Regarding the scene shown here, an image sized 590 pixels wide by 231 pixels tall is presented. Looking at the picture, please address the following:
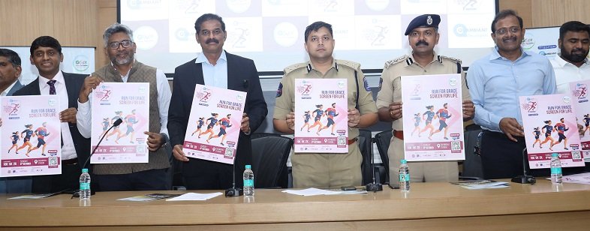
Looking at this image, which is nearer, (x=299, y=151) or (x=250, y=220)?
(x=250, y=220)

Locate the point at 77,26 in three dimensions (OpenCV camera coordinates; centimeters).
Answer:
(-234, -96, 584)

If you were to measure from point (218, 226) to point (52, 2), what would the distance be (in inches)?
169

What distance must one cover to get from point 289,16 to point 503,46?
230cm

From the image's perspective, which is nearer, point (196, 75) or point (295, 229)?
point (295, 229)

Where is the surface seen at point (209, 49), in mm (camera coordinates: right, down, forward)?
(-579, -447, 3693)

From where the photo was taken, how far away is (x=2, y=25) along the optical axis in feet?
18.7

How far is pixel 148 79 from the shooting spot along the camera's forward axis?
366 cm

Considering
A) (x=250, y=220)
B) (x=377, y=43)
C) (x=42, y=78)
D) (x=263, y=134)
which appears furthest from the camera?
(x=377, y=43)

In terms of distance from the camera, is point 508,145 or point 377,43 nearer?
point 508,145

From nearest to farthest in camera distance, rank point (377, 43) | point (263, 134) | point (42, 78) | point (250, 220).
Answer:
point (250, 220)
point (42, 78)
point (263, 134)
point (377, 43)

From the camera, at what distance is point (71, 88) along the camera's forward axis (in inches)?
146

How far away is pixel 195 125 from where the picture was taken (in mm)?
3150

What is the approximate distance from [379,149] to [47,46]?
98.9 inches

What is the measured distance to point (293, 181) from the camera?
12.1 ft

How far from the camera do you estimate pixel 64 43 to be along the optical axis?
5828 millimetres

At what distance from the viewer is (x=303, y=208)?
252 centimetres

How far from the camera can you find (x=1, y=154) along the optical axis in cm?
312

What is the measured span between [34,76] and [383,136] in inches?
142

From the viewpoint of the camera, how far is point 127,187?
359 cm

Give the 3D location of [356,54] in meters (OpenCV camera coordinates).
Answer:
(0.62, -0.62, 5.46)

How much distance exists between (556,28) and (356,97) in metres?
2.81

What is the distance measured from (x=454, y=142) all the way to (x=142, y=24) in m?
3.55
